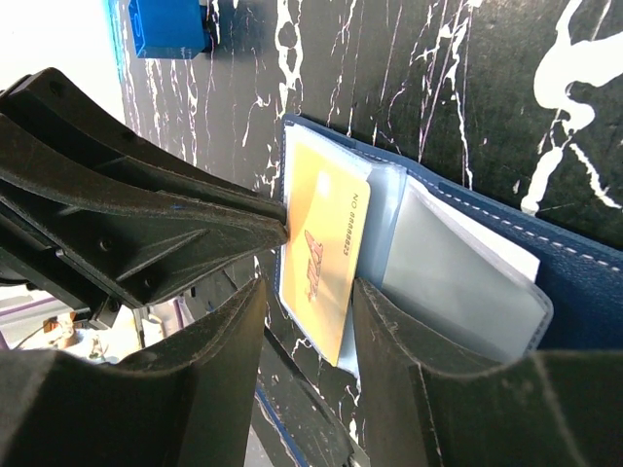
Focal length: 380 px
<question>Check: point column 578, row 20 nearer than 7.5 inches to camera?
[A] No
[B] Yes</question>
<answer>B</answer>
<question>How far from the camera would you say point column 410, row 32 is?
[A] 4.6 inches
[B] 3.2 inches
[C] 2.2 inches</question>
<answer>A</answer>
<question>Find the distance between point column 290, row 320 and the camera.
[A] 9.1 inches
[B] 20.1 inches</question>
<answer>A</answer>
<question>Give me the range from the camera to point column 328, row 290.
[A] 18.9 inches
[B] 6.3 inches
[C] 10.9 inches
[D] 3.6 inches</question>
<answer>B</answer>
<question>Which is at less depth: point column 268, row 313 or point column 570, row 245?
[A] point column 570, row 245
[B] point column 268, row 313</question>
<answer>A</answer>
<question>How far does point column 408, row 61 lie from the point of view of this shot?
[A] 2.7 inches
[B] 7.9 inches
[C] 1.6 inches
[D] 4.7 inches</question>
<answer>D</answer>
